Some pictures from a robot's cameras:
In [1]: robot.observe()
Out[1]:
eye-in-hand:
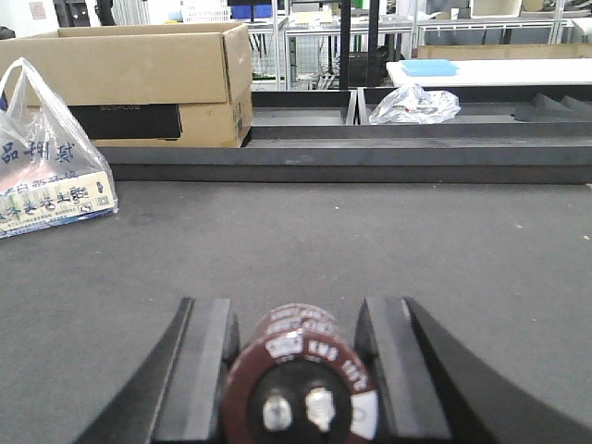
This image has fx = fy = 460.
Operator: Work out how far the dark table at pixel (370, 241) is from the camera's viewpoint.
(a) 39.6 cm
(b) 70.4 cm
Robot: b
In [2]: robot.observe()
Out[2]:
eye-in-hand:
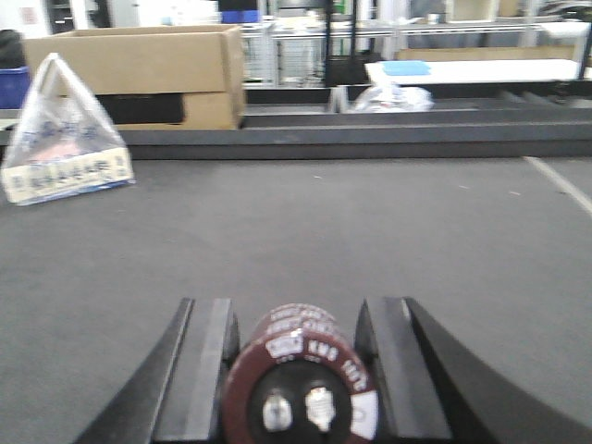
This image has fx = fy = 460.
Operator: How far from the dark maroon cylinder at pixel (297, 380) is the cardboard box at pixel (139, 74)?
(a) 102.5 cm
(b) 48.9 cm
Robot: a
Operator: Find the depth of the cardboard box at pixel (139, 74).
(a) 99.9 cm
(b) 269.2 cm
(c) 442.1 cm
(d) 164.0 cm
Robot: a
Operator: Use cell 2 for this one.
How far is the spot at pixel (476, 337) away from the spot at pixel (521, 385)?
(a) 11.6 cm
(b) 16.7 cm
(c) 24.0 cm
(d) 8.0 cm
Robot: d
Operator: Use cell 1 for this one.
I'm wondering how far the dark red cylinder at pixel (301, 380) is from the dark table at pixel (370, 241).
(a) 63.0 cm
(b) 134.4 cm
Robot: a
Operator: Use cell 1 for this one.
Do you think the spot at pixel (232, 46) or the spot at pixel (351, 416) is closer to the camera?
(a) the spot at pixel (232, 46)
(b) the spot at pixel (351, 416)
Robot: b
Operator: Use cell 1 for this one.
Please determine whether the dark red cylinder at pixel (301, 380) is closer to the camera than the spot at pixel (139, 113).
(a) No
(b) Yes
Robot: b
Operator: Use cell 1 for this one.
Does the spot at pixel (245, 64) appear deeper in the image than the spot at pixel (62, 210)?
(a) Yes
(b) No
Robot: a
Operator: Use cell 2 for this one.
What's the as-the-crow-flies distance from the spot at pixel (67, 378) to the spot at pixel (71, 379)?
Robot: 0.5 cm
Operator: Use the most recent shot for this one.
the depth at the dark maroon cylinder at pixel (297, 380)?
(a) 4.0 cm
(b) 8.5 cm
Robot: b
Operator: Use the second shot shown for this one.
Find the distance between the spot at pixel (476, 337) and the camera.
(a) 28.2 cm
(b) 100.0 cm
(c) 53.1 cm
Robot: c
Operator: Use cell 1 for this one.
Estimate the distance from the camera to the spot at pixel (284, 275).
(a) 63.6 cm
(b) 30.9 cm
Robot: a
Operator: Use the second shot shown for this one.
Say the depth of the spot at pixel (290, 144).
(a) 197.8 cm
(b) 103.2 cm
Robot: b
